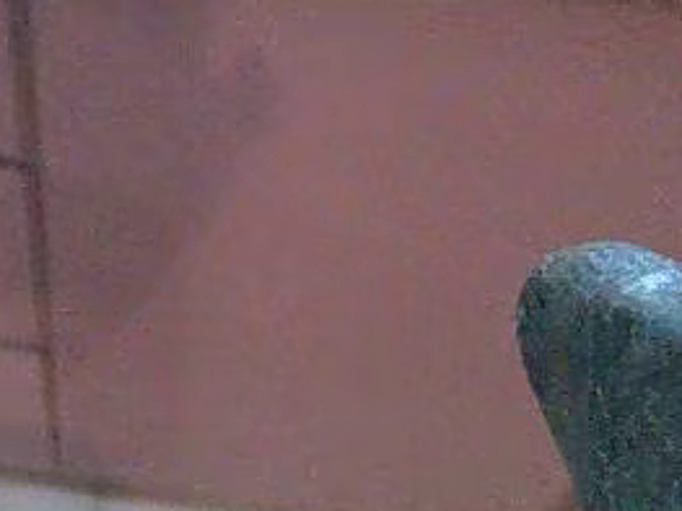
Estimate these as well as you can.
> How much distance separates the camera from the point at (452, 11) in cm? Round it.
41
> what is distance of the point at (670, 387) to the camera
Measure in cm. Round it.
8
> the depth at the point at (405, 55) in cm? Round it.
43
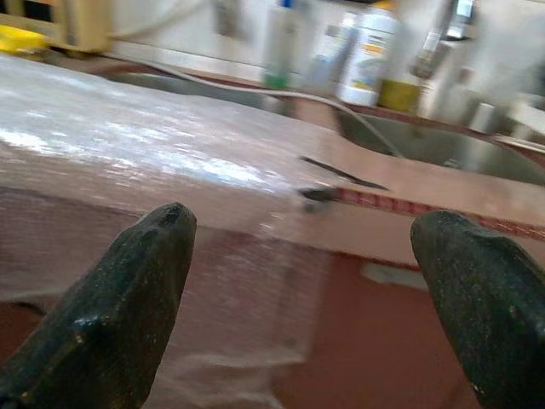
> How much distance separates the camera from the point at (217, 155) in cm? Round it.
36
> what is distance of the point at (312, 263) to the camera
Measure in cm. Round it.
39
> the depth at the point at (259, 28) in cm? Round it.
80
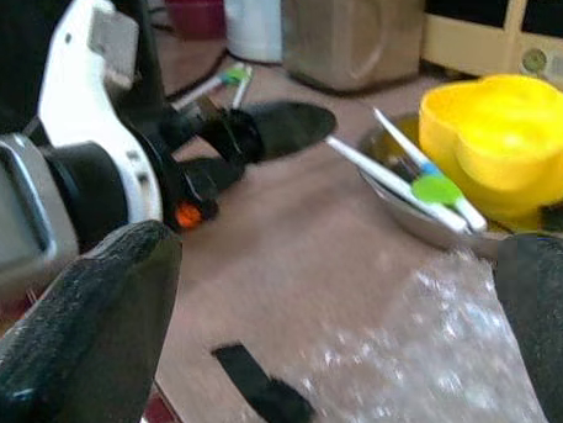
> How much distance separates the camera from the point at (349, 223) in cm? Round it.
29
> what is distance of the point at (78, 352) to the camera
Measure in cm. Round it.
6
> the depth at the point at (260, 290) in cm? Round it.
25
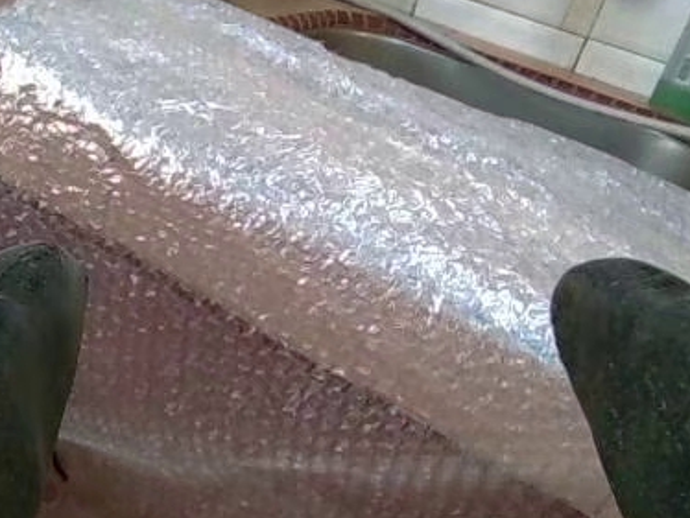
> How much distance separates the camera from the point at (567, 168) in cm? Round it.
40
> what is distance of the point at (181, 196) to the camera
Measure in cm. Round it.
35
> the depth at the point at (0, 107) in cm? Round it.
38
